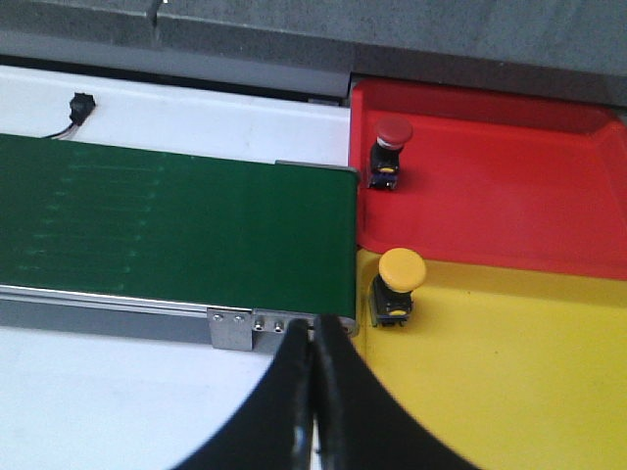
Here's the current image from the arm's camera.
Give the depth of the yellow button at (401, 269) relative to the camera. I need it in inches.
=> 14.8 in.
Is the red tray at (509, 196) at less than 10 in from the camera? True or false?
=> False.
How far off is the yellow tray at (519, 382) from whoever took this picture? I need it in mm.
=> 406 mm.
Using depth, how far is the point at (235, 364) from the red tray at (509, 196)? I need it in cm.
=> 34.3 cm.
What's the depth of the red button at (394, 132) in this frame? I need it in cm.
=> 46.9 cm.
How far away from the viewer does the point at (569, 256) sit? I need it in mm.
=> 488 mm.
